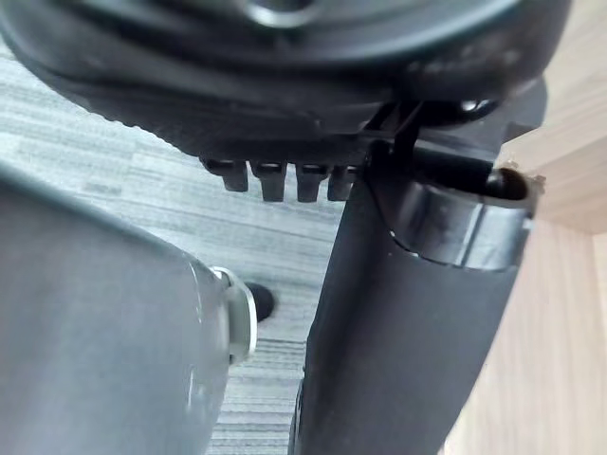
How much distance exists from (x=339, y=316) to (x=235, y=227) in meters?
0.458

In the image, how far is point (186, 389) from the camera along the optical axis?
0.333ft

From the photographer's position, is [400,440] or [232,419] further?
[232,419]

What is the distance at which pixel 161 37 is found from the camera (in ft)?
0.115

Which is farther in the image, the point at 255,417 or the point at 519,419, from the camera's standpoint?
the point at 519,419

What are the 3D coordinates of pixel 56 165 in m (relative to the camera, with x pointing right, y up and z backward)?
(-0.392, 0.119, -0.430)

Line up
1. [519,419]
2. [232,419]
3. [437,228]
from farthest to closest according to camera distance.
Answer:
[519,419]
[232,419]
[437,228]

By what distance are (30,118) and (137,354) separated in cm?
57.4

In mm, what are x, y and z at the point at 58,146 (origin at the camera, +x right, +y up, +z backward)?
(-395, 150, -436)

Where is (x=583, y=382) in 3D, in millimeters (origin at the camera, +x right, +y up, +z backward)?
(548, -283, -564)

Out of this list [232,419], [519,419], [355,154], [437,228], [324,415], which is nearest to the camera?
[437,228]

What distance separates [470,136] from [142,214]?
50.2cm

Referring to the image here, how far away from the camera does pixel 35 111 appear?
1.433 ft

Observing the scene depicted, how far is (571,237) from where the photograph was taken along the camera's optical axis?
0.631 m

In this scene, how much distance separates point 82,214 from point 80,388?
39mm

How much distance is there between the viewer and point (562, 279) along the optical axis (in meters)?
0.603

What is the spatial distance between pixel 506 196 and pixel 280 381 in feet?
1.572

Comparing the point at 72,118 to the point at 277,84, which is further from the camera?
the point at 72,118

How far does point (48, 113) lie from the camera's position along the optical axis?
44.2 centimetres

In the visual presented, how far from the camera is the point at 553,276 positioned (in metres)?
0.598

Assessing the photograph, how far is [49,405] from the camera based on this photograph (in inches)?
2.16

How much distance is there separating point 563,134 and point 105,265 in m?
0.508

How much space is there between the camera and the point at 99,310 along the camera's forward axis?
0.220 ft
